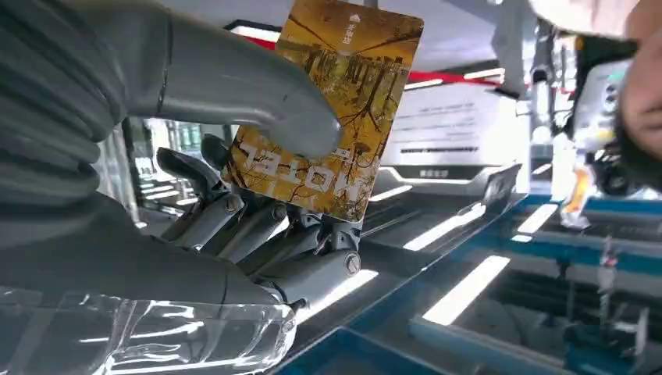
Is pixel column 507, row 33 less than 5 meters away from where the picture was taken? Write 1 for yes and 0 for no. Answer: 1
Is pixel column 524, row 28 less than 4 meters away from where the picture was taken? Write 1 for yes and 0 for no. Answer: 1
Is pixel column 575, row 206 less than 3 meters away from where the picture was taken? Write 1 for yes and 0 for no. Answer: 1
